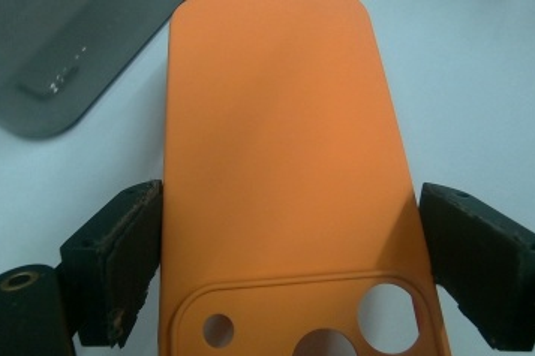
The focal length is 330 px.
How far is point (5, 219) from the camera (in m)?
0.132
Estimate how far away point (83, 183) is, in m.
0.139
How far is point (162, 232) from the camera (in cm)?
8.3
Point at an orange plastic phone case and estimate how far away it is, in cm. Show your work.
Pixel: (291, 223)
Endpoints: (165, 179), (409, 179)
Apparent span = 409 - 165 = 244 px
True span ≈ 6.6 cm
Depth = focal length × true span / apparent span = 330 × 6.6 / 244 = 8.9 cm
